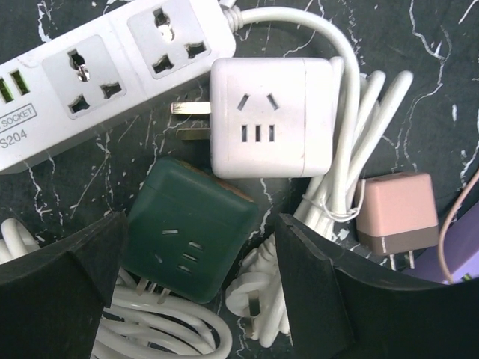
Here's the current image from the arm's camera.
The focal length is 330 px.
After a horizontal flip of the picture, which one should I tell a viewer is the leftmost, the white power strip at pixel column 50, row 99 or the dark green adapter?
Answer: the dark green adapter
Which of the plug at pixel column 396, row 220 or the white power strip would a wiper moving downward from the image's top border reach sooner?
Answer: the white power strip
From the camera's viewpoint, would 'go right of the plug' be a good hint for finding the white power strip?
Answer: no
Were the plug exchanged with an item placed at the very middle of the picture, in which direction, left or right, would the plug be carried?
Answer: left
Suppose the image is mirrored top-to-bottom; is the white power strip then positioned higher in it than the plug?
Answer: no
